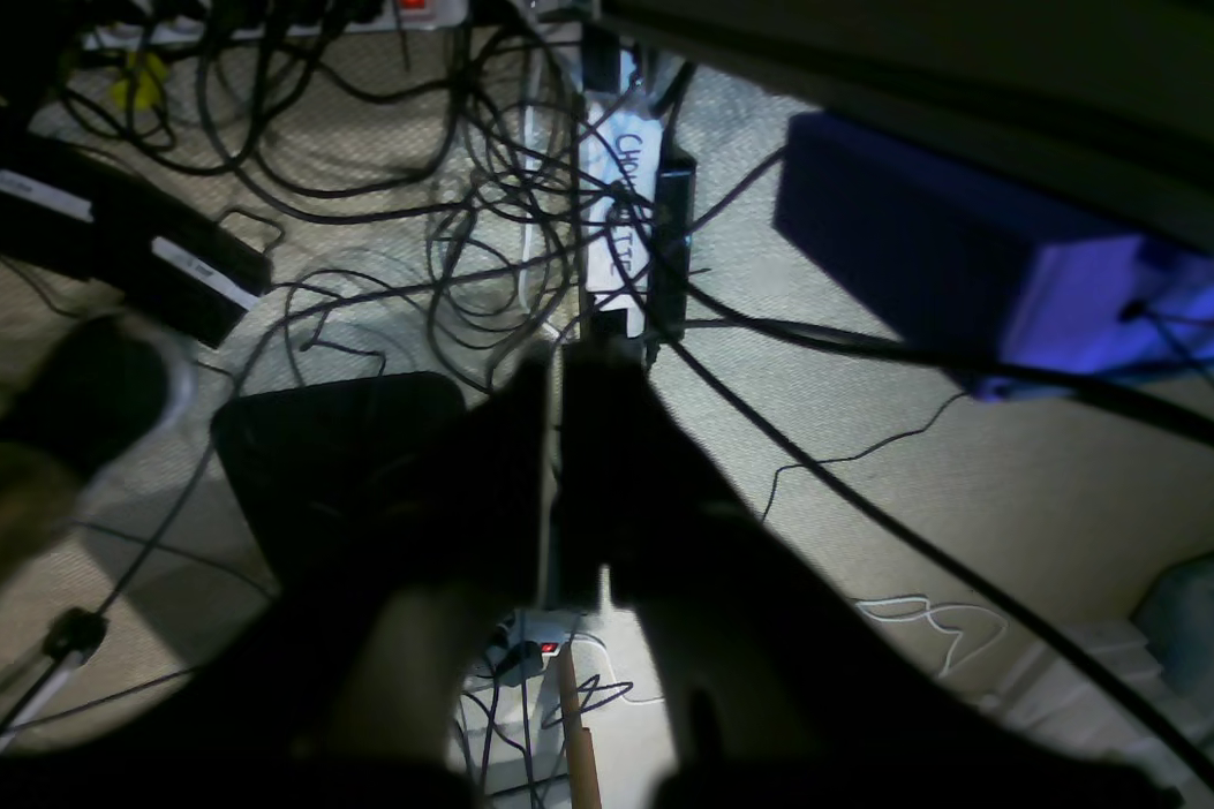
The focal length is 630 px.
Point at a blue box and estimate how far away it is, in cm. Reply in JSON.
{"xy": [983, 265], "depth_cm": 14.0}
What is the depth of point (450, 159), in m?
0.63
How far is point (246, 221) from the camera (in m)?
0.64
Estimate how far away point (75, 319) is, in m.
0.66
